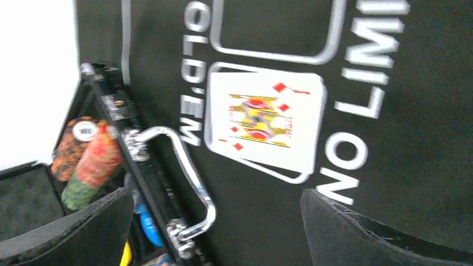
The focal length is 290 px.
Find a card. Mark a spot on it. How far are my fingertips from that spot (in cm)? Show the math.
Where the fingertips would meet: at (214, 195), depth ~ 14.9 cm
Card: at (266, 104), depth ~ 20.3 cm
Ahead = object depth - fingertip depth = 20.3 - 14.9 = 5.4 cm
Right of the fingertips ~ 3.5 cm
Down from the fingertips ~ -5.6 cm
Distance = sqrt(ahead**2 + right**2 + down**2) = sqrt(5.4**2 + 3.5**2 + (-5.6)**2) = 8.5 cm
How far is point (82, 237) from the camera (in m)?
0.10
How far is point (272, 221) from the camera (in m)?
0.22
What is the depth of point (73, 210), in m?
0.41
